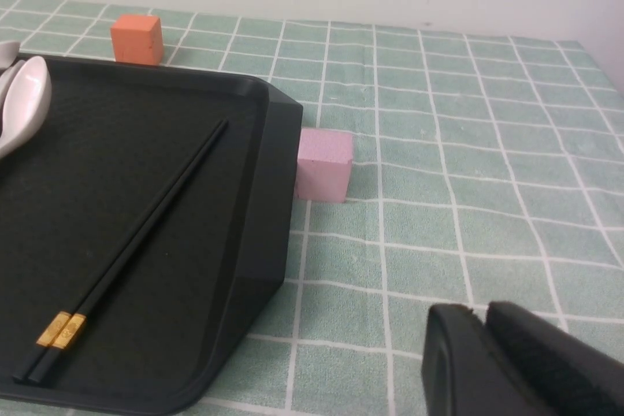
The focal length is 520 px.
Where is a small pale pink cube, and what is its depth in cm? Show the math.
Position in the image: (325, 152)
Opposite edges: (320, 201), (328, 130)
Span in pixels = √((328 - 320)² + (201 - 130)²) = 71 px
Physical span ≈ 4.7 cm
Depth = focal length × physical span / span in pixels = 520 × 4.7 / 71 = 34.4 cm
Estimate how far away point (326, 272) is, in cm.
30.0
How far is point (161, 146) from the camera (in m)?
0.377
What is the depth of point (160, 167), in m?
0.359
